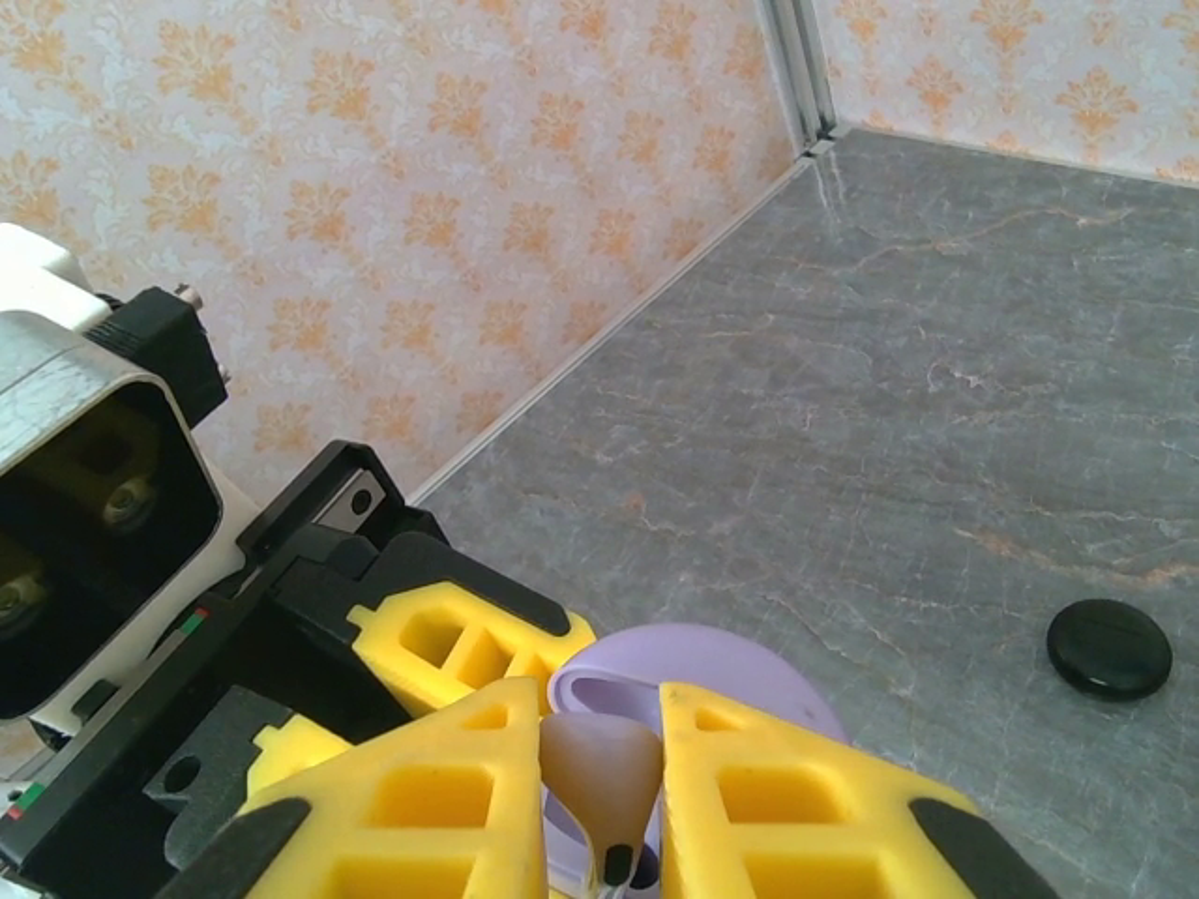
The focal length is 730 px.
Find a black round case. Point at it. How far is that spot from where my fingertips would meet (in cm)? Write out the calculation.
Where the fingertips would meet: pixel (609, 718), depth ≈ 9.3 cm
Black round case: pixel (1110, 652), depth ≈ 33.9 cm
Ahead = object depth - fingertip depth = 33.9 - 9.3 = 24.6 cm
Right of the fingertips ≈ 23.5 cm
Down from the fingertips ≈ 6.3 cm
Distance = sqrt(ahead^2 + right^2 + down^2) = sqrt(24.6^2 + 23.5^2 + 6.3^2) = 34.6 cm
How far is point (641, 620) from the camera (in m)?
0.48
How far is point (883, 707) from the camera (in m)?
0.38
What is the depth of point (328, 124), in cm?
55.6
